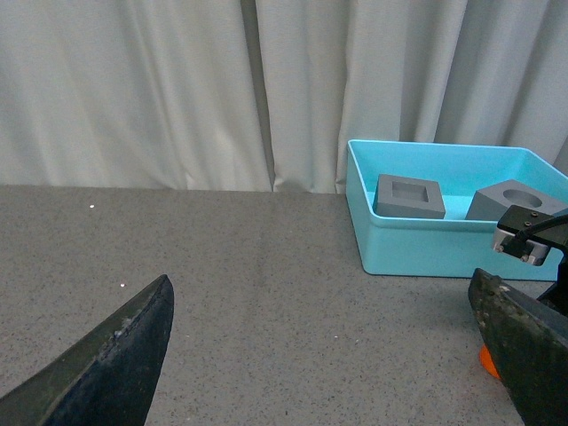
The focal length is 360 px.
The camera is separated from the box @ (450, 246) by 45.2 centimeters.
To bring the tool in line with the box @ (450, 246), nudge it right.
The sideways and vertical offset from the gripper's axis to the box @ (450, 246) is 20.4 centimeters right and 18.9 centimeters down.
